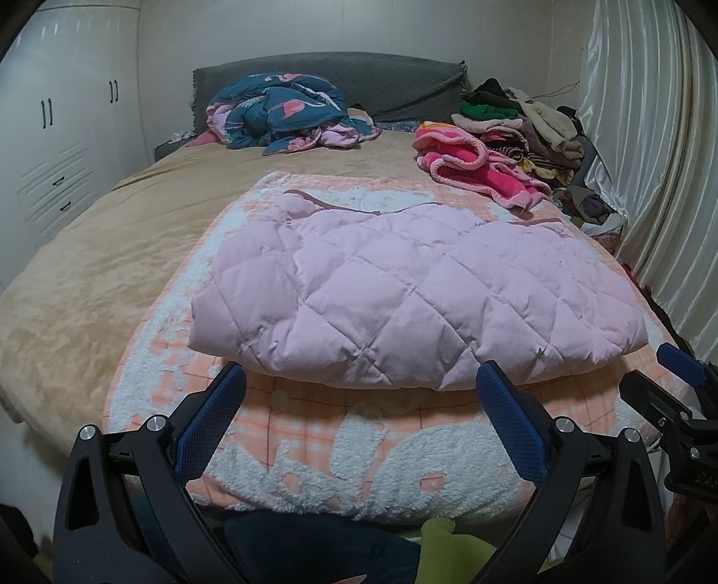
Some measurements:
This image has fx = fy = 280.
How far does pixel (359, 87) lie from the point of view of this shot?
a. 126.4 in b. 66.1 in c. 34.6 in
b
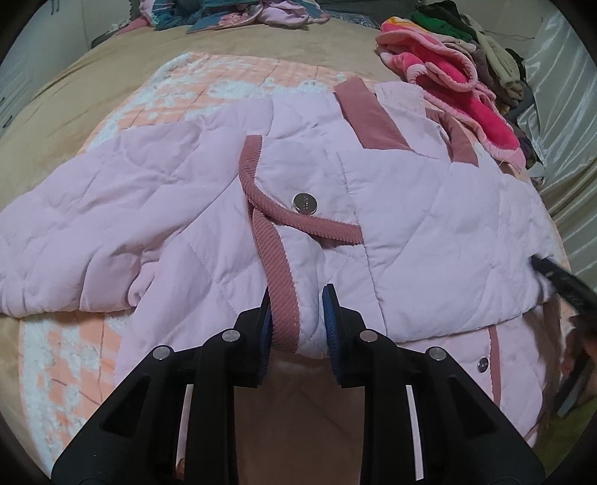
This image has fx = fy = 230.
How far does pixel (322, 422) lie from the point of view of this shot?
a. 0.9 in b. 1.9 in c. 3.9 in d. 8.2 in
c
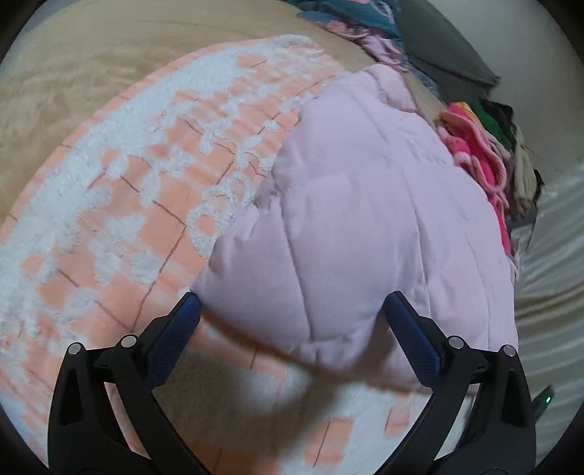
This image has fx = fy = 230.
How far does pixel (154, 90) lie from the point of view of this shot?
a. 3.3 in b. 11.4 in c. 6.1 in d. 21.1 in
c
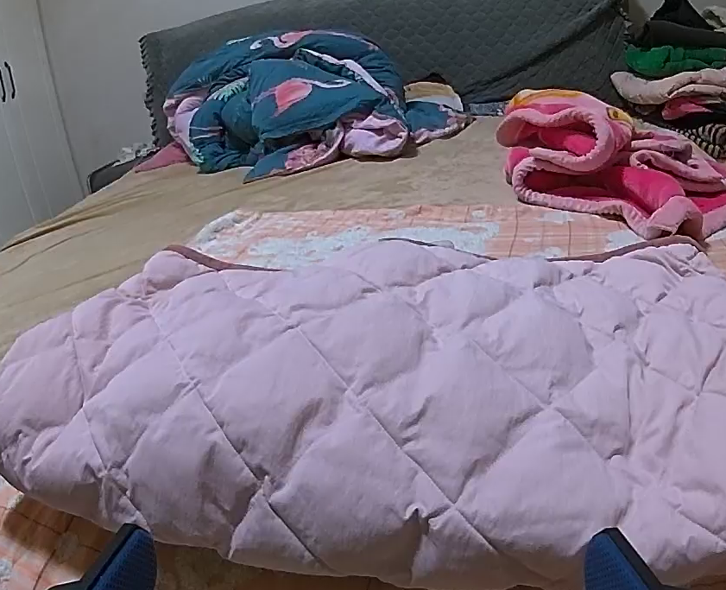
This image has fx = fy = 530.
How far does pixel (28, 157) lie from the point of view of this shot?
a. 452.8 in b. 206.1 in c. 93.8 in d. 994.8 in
c
